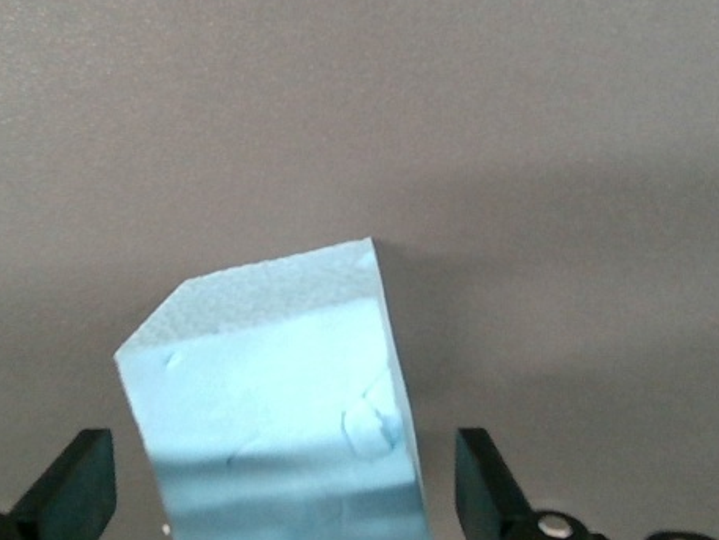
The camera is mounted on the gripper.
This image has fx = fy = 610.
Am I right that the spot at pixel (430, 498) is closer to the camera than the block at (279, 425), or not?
no

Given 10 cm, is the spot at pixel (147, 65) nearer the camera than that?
no

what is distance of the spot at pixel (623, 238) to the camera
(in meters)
0.183 m

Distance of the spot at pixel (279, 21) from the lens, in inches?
6.5 in

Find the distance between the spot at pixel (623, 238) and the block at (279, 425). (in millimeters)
117 mm

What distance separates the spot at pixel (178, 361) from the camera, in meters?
0.122 m

